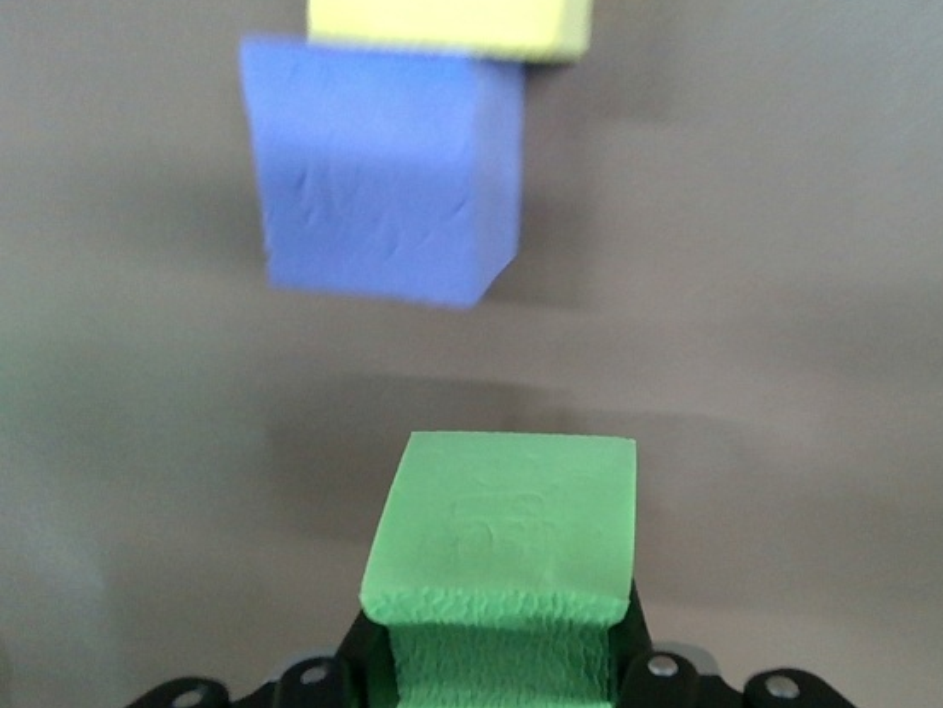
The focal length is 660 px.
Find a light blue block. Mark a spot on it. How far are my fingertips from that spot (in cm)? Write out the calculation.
Where the fingertips would meet: pixel (506, 606), depth ≈ 16.4 cm
Light blue block: pixel (387, 150), depth ≈ 15.9 cm
Ahead = object depth - fingertip depth = 15.9 - 16.4 = -0.5 cm
Right of the fingertips ≈ -2.8 cm
Down from the fingertips ≈ -11.2 cm
Straight-line distance = sqrt(ahead^2 + right^2 + down^2) = sqrt((-0.5)^2 + (-2.8)^2 + (-11.2)^2) = 11.6 cm
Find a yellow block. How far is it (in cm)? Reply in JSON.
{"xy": [509, 5], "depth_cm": 14.3}
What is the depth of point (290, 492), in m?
0.278
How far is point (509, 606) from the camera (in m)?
0.125
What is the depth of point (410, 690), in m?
0.133
